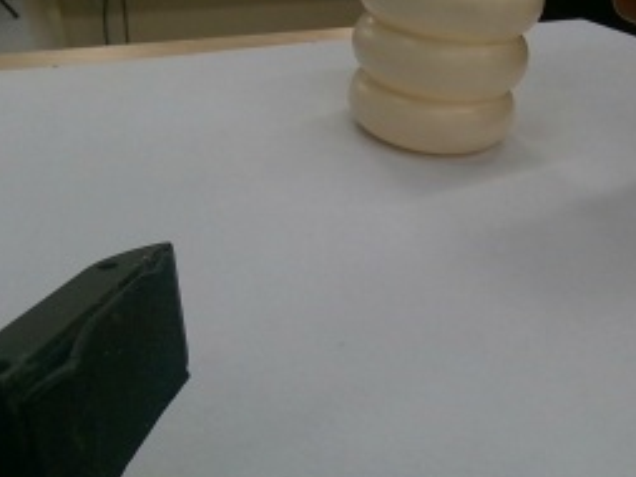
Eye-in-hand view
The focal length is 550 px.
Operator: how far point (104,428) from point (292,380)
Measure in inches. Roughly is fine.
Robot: ~4 inches
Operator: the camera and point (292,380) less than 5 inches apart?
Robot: Nope
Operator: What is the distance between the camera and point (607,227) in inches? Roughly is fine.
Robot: ~10 inches
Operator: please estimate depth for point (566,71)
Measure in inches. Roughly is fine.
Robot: ~18 inches
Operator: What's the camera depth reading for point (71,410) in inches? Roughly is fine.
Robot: ~3 inches
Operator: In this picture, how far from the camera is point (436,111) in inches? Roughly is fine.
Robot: ~12 inches
